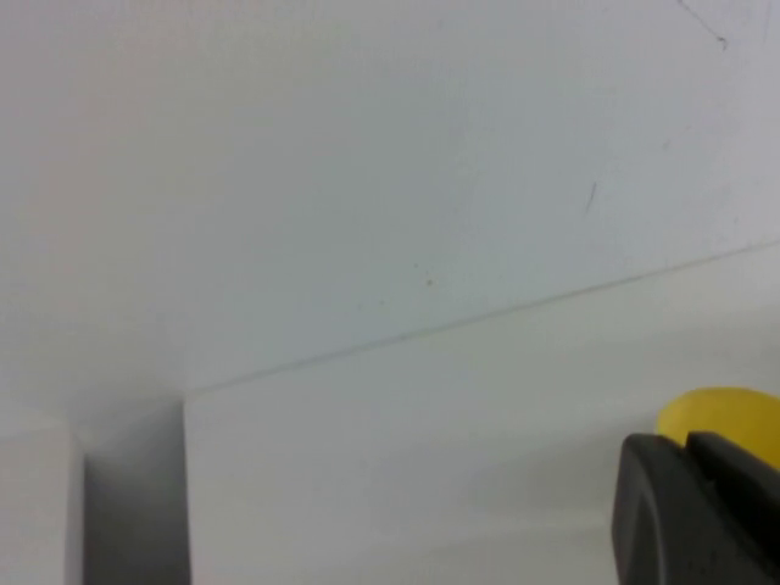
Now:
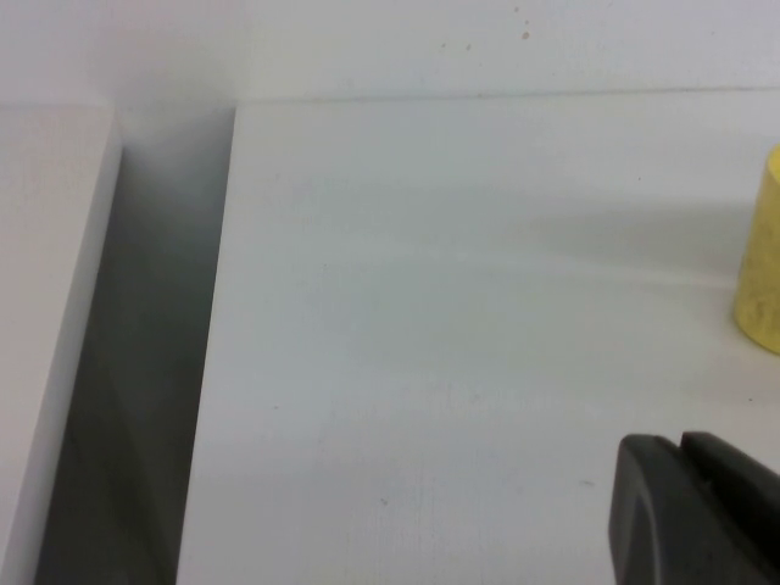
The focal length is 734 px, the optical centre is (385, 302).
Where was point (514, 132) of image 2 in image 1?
[441, 373]
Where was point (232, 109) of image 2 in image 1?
[179, 400]
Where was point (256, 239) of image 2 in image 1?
[222, 559]
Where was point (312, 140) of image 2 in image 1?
[259, 424]
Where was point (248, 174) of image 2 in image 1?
[204, 480]
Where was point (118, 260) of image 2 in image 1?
[94, 557]
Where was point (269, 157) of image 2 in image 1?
[222, 455]
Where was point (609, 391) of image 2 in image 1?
out of view
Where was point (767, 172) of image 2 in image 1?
hidden
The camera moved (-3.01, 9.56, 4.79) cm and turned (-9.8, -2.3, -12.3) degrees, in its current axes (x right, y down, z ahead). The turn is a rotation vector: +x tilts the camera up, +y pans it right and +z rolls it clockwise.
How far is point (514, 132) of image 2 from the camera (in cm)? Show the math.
In image 1: (441, 373)
Lens distortion: small
Corrected for the turn = (441, 373) rotated by (9.8, 2.3, 12.3) degrees = (467, 262)
Shift in y = 262 - 132 = 130 px
Pixels from centre = 262 - 302 = -40 px
Depth = (focal length · move down - pixels from centre · move ahead) / shift = (734 · 9.56 - (-40) · 4.79) / 130 = (7017.04 - (-191.6)) / 130 = 7208.64 / 130 = 55.5 cm
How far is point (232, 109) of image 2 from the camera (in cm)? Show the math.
In image 1: (179, 400)
Lens distortion: small
Corrected for the turn = (179, 400) rotated by (9.8, 2.3, 12.3) degrees = (208, 232)
Shift in y = 232 - 109 = 123 px
Pixels from centre = 232 - 302 = -70 px
Depth = (focal length · move down - pixels from centre · move ahead) / shift = (734 · 9.56 - (-70) · 4.79) / 123 = (7017.04 - (-335.3)) / 123 = 7352.34 / 123 = 59.8 cm
